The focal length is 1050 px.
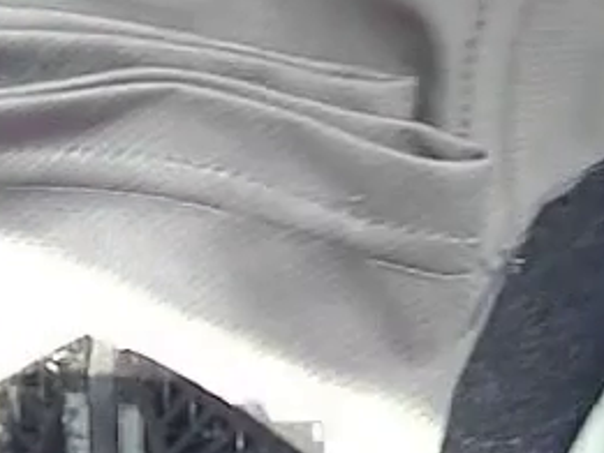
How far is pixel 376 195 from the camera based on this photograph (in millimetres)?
175

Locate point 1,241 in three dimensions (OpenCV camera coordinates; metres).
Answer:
(-0.049, 0.003, 0.167)

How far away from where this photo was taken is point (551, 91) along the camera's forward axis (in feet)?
0.59

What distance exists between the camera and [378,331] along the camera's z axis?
7.13 inches

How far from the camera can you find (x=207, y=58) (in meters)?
0.17

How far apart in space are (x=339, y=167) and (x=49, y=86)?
0.159ft

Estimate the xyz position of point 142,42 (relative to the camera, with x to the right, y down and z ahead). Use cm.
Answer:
(-2.5, -3.0, 16.6)

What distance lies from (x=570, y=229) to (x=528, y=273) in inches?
0.41

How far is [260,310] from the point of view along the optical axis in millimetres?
175

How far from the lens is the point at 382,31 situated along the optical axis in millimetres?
174

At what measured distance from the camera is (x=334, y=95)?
0.571 feet

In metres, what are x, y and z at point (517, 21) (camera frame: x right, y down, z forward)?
(0.034, -0.033, 0.175)

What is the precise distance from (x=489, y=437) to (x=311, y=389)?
0.04m

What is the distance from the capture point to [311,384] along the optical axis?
17.8cm

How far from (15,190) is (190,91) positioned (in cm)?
3.3

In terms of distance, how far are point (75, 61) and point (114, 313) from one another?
0.04 metres

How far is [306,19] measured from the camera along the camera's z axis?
0.17 m

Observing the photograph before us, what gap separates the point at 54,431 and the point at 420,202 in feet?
0.26
